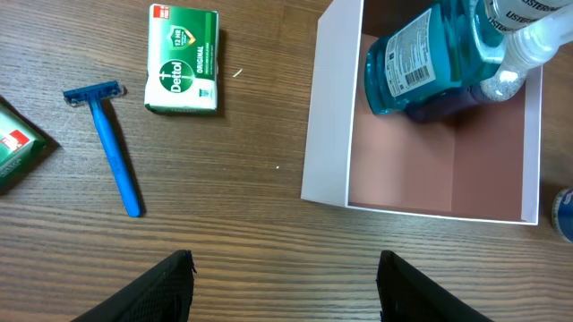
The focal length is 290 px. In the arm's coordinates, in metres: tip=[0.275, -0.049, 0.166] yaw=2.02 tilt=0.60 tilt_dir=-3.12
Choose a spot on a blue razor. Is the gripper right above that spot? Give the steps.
Blue razor: pixel (92, 94)
Going straight down, the gripper lands at: (232, 213)
Offset right in the image ≈ -0.115 m
Offset up in the image ≈ 0.098 m
Image right, in the arm's axes = (cos(yaw), sin(yaw)) = (cos(2.02), sin(2.02)) = (-0.434, 0.901)
Image up, in the arm's axes = (-sin(yaw), cos(yaw)) = (-0.901, -0.434)
Move = offset right × image right + offset up × image up = -0.115 × (-0.434, 0.901) + 0.098 × (-0.901, -0.434) = (-0.038, -0.146) m
Target = tip + move = (0.275, -0.049) + (-0.038, -0.146) = (0.237, -0.195) m
Length of the move = √((-0.038)² + (-0.146)²) = 0.151 m
Lined up (within 0.02 m)? 0.151 ≥ 0.02, so no
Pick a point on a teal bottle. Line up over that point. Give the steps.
Teal bottle: pixel (440, 55)
Going straight down, the gripper lands at: (232, 213)
Offset right in the image ≈ 0.144 m
Offset up in the image ≈ 0.126 m
Image right, in the arm's axes = (cos(yaw), sin(yaw)) = (cos(2.02), sin(2.02)) = (-0.434, 0.901)
Image up, in the arm's axes = (-sin(yaw), cos(yaw)) = (-0.901, -0.434)
Move = offset right × image right + offset up × image up = 0.144 × (-0.434, 0.901) + 0.126 × (-0.901, -0.434) = (-0.176, 0.075) m
Target = tip + move = (0.275, -0.049) + (-0.176, 0.075) = (0.099, 0.026) m
Length of the move = √((-0.176)² + 0.075²) = 0.191 m
Lined up already (within 0.02 m)? 0.191 ≥ 0.02, so no
